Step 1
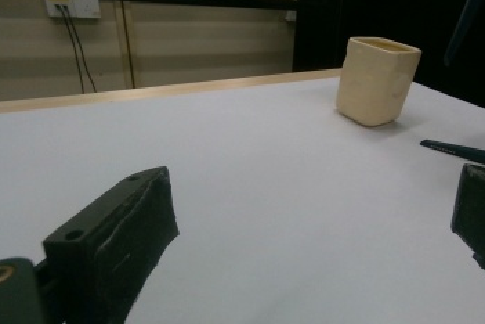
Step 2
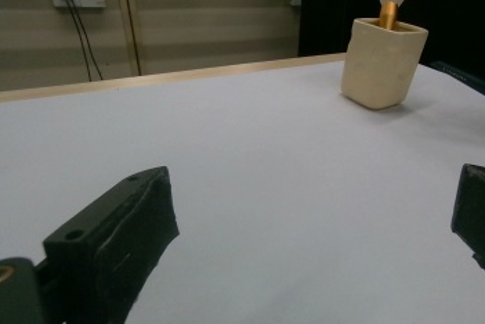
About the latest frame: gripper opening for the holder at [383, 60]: 10 cm.
